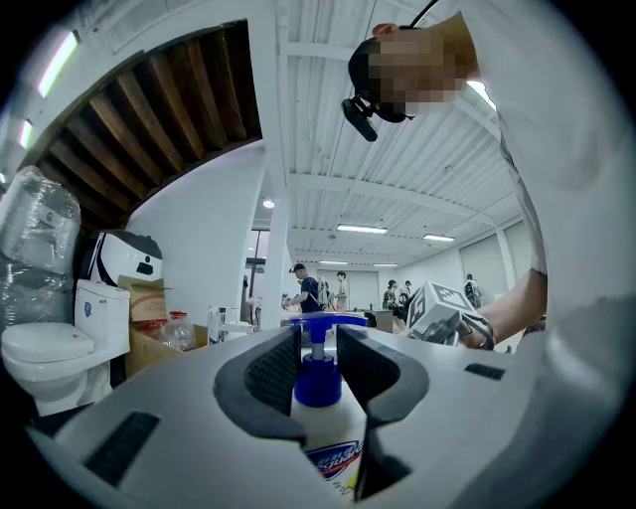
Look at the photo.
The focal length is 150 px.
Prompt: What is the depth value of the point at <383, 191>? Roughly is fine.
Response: 235 cm

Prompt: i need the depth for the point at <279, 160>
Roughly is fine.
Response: 168 cm

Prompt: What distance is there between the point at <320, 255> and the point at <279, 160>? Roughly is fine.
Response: 333 cm

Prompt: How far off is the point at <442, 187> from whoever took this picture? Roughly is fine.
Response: 220 cm

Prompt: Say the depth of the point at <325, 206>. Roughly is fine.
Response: 306 cm

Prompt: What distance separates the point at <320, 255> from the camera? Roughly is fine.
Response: 472 cm

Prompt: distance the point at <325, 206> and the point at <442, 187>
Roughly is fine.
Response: 236 cm

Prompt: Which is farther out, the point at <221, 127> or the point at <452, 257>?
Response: the point at <452, 257>

